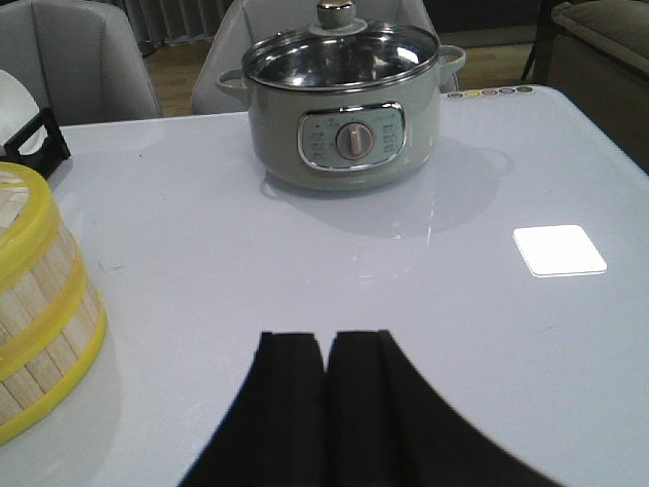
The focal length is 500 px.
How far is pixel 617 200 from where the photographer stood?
572 mm

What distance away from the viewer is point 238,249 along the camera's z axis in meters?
0.55

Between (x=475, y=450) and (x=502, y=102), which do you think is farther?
(x=502, y=102)

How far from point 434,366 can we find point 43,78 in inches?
36.56

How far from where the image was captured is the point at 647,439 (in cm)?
35.4

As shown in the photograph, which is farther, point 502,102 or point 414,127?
point 502,102

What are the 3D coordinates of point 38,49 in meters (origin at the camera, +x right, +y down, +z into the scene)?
(-0.536, -0.363, 0.944)

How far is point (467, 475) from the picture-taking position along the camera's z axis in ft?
0.22

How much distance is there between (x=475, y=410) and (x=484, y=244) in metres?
0.20

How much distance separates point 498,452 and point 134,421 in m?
0.38

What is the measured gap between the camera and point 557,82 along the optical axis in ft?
5.14

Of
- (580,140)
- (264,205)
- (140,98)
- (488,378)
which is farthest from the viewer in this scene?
(140,98)

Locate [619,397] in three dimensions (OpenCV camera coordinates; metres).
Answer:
(0.217, 0.113, 0.380)

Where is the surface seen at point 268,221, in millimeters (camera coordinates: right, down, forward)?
(-66, -26, 590)

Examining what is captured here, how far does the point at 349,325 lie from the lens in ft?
1.47

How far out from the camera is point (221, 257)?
1.787ft

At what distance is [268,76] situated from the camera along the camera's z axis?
1.979 feet

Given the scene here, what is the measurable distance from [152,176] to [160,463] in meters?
0.43

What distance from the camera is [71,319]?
1.355ft

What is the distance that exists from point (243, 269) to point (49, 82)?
0.70 metres

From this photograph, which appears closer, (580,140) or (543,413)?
(543,413)

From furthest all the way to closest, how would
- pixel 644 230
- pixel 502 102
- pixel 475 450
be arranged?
pixel 502 102 → pixel 644 230 → pixel 475 450

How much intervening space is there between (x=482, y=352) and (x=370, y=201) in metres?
0.25
